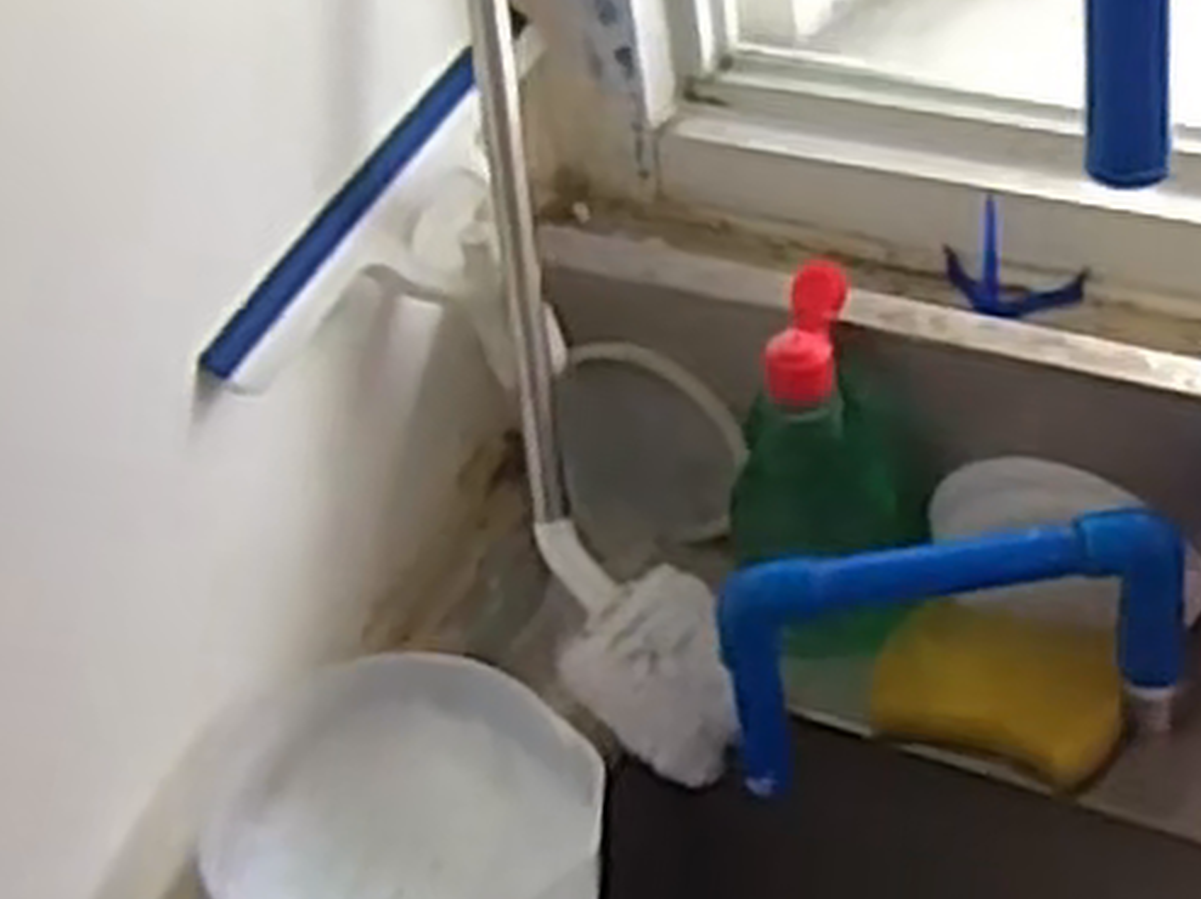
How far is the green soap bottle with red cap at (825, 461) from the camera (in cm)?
82.3
